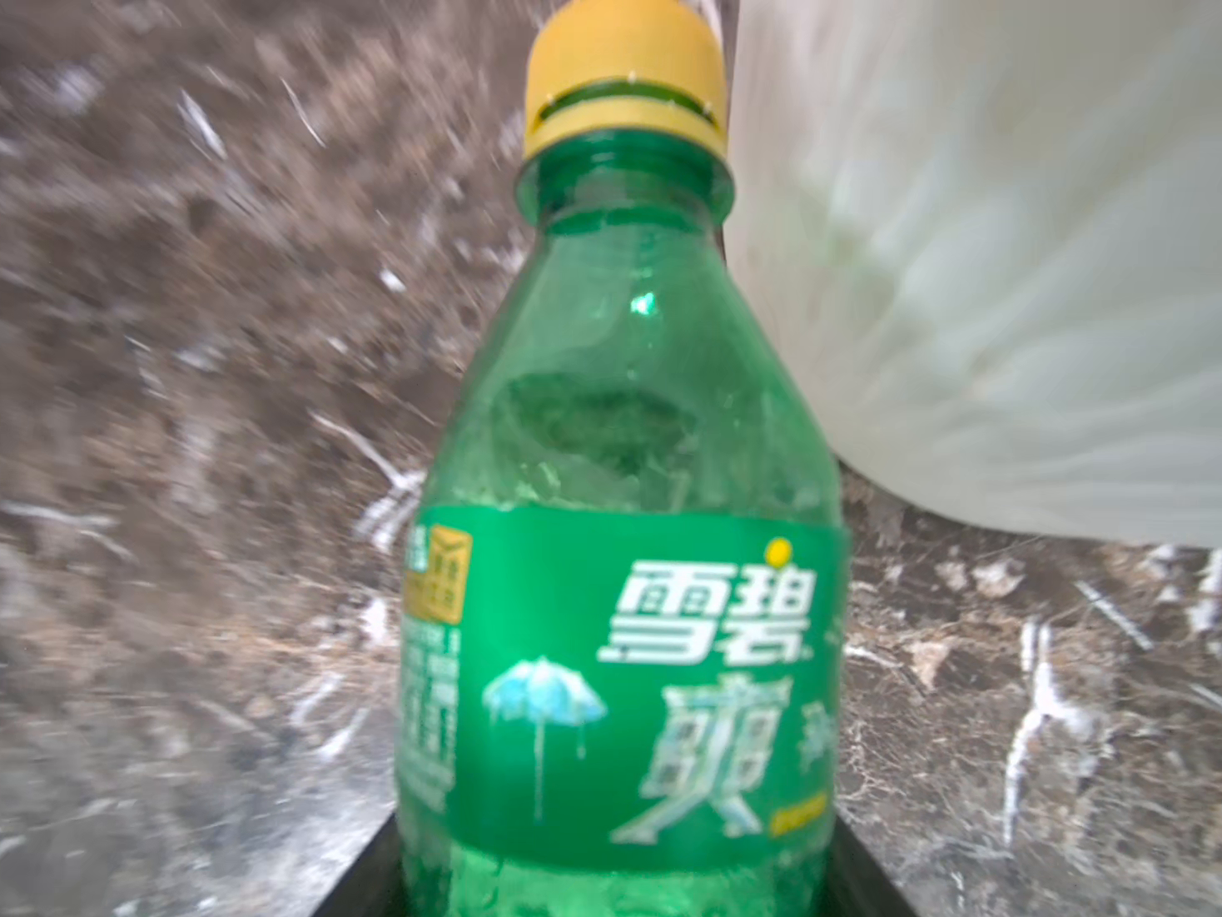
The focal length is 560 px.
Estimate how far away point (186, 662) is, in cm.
21.2
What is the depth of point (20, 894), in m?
0.210
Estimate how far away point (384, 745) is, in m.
0.205
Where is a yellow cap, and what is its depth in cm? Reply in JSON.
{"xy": [627, 60], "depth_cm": 6.8}
